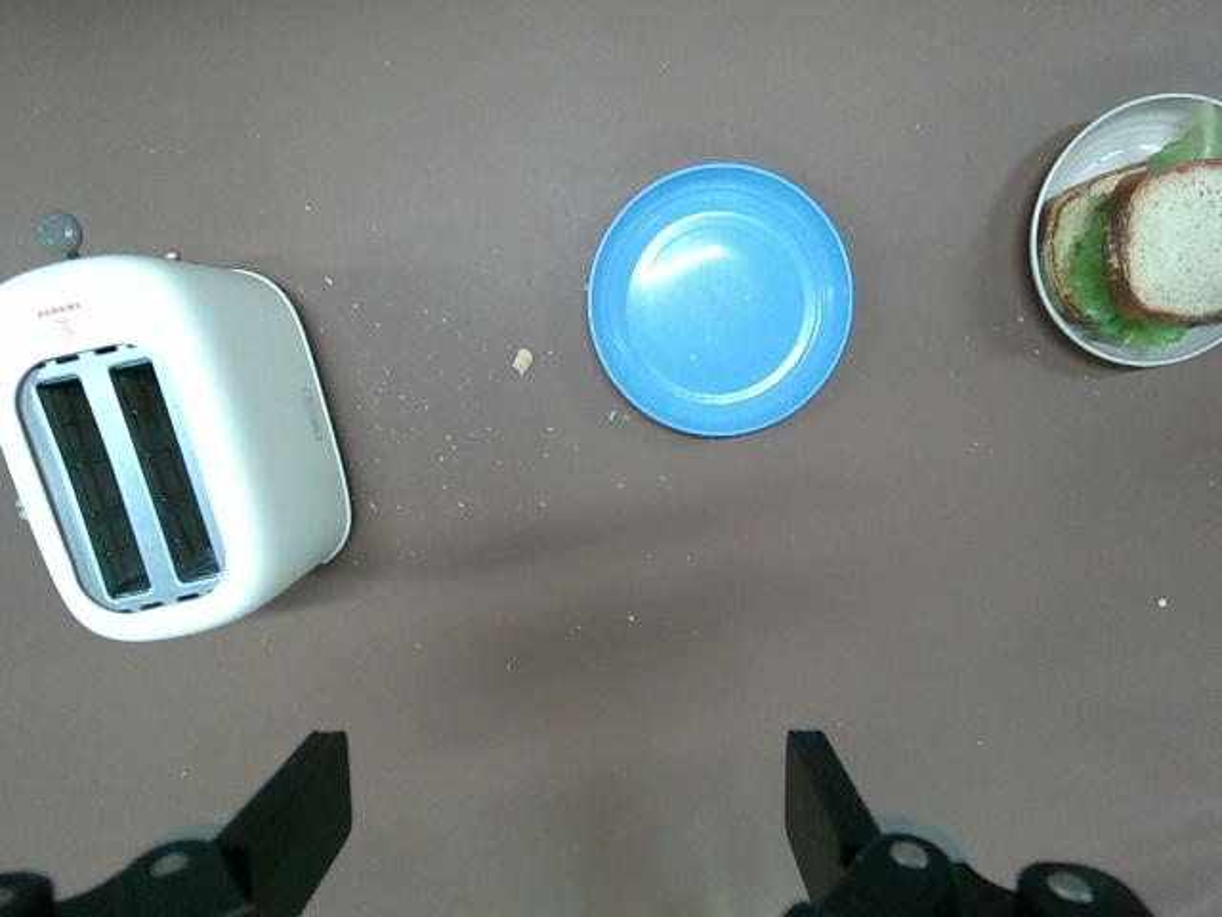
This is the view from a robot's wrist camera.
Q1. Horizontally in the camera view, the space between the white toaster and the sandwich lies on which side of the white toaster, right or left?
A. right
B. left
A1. A. right

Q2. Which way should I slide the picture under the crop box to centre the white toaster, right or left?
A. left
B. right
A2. B. right

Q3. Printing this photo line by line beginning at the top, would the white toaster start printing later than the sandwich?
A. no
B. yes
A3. B. yes

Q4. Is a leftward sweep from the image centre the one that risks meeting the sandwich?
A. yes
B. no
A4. B. no

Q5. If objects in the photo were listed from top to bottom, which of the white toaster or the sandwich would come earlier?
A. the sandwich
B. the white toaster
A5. A. the sandwich

